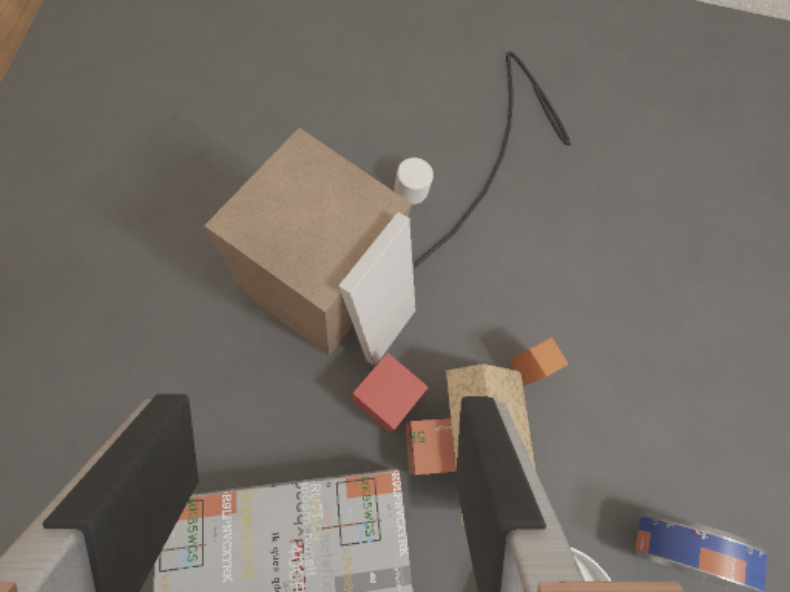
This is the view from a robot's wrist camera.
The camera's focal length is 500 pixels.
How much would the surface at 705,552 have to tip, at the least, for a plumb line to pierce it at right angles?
around 29°
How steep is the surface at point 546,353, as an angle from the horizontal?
around 0°
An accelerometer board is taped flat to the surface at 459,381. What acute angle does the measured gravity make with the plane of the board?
around 47°
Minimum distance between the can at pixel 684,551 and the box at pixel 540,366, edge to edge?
around 13 centimeters
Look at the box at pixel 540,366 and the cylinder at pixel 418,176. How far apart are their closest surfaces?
around 18 centimeters
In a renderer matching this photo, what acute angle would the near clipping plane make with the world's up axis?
around 71°
